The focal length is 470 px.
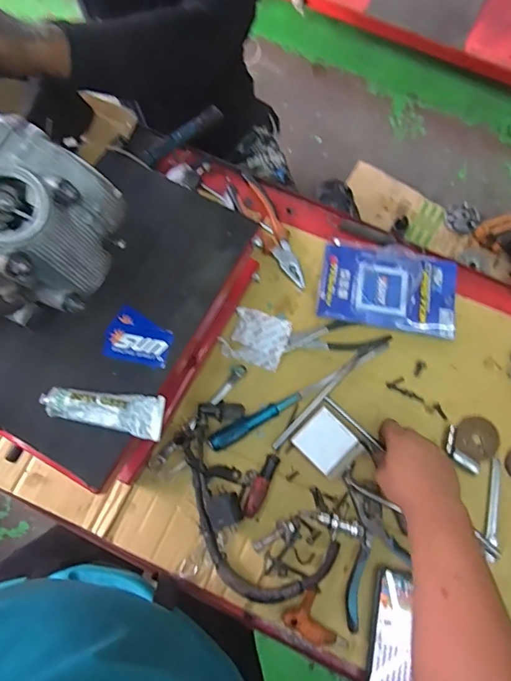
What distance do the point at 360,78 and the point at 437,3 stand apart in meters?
0.304

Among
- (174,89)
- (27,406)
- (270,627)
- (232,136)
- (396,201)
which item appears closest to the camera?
(27,406)

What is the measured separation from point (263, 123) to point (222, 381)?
0.776 m

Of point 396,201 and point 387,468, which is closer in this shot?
point 387,468

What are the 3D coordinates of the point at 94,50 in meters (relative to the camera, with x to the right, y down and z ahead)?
(-0.194, -0.351, 0.563)

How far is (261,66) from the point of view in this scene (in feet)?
5.101

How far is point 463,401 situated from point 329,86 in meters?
1.343

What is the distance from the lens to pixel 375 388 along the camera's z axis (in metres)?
0.675

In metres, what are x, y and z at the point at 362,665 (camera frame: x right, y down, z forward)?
(0.134, 0.410, 0.586)

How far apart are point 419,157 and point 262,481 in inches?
52.20

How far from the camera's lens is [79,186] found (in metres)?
0.343

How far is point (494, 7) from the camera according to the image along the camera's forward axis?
142.4 centimetres

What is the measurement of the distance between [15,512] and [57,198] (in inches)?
48.61

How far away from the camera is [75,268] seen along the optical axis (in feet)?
1.198

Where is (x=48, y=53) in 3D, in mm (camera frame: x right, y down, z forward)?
(-196, -273, 442)

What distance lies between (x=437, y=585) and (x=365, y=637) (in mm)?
254

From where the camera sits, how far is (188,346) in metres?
0.539

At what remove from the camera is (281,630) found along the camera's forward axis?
598 millimetres

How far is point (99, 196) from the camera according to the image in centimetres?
35.2

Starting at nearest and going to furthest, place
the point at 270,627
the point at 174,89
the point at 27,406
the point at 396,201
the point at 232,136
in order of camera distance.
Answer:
the point at 27,406 → the point at 270,627 → the point at 174,89 → the point at 232,136 → the point at 396,201

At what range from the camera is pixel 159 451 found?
0.650 metres

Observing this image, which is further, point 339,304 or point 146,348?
point 339,304

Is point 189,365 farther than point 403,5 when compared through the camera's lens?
No
